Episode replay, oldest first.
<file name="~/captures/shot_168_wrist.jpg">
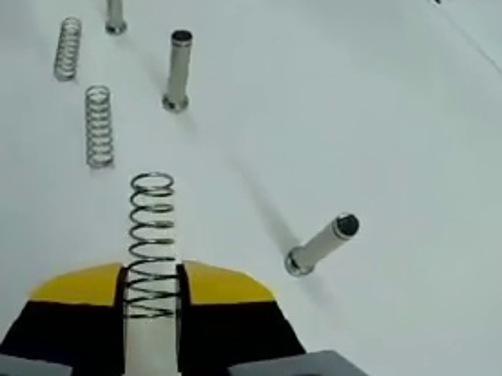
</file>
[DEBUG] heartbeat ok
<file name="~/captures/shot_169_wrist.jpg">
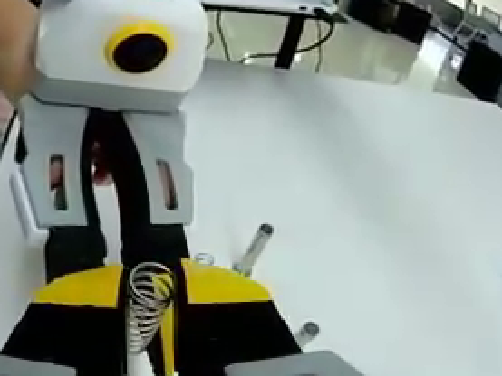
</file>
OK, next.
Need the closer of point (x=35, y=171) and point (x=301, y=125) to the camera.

point (x=35, y=171)

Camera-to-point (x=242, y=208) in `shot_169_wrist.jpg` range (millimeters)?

roughly 377 millimeters

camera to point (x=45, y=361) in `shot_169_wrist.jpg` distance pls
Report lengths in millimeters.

roughly 63 millimeters

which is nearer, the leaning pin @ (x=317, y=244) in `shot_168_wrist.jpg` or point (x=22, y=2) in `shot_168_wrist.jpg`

the leaning pin @ (x=317, y=244) in `shot_168_wrist.jpg`

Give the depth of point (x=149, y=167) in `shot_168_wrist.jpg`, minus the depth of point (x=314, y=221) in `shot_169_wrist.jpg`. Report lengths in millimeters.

-184 millimeters

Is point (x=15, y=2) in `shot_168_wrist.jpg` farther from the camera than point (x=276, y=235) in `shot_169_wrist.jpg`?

no

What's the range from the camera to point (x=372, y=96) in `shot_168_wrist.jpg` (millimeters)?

roughly 282 millimeters

